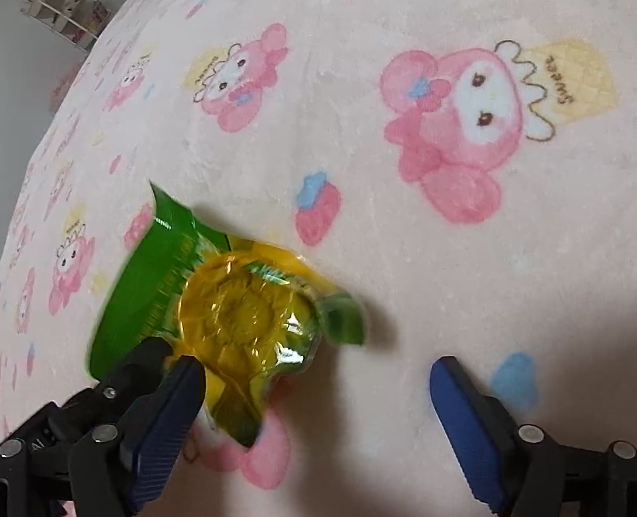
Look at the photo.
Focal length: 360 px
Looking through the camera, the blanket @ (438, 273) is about 11.1 centimeters away.
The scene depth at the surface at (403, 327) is 11.2 centimeters.
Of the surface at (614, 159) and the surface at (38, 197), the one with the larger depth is the surface at (38, 197).
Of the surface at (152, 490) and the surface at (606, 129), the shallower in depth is the surface at (152, 490).
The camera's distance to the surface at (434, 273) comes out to 11.2 centimeters.
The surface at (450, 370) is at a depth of 9.1 centimeters.
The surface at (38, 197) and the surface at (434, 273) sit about 60.7 centimeters from each other.
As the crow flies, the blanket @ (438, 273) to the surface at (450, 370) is 3.3 centimeters.
